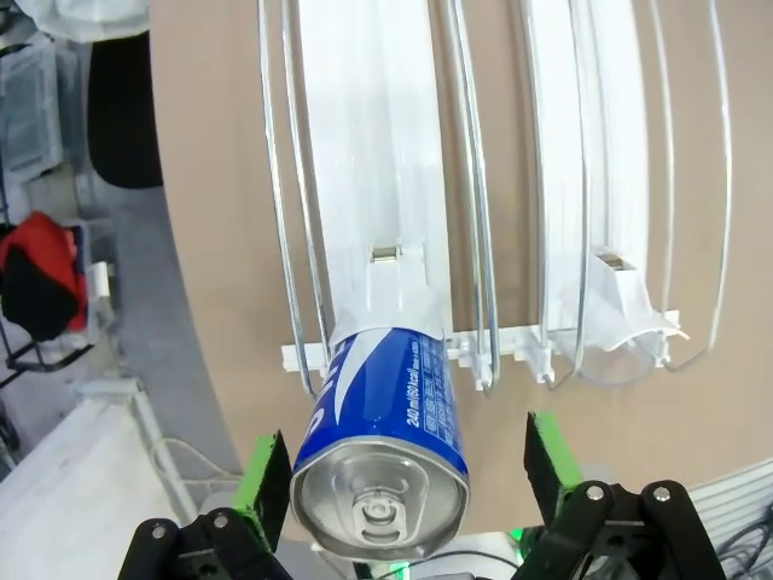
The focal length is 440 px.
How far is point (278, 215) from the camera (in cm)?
22.4
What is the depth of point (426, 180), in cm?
21.2
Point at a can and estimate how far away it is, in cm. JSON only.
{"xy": [379, 488], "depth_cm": 11.1}
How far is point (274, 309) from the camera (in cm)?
24.5
